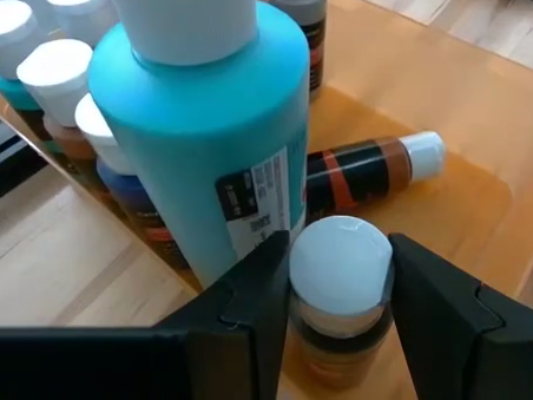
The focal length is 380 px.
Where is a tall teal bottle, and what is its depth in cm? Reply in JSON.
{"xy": [199, 67], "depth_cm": 7.2}
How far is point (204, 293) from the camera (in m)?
0.070
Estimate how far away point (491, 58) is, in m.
0.197
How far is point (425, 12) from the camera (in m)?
0.330
